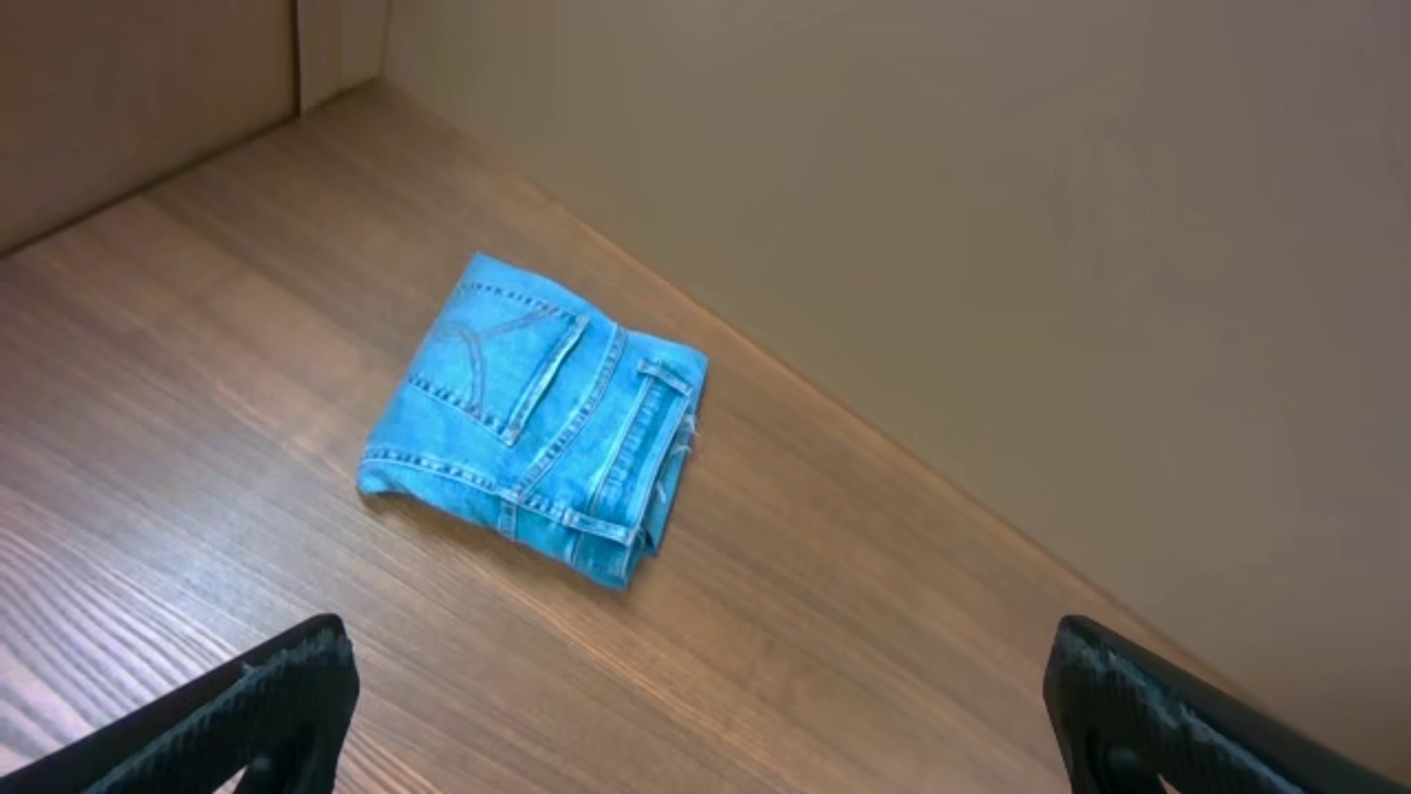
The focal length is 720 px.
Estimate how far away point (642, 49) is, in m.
0.61
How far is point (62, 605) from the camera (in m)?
0.42
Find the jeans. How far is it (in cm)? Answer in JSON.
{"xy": [536, 428], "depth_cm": 54.4}
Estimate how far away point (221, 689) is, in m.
0.07
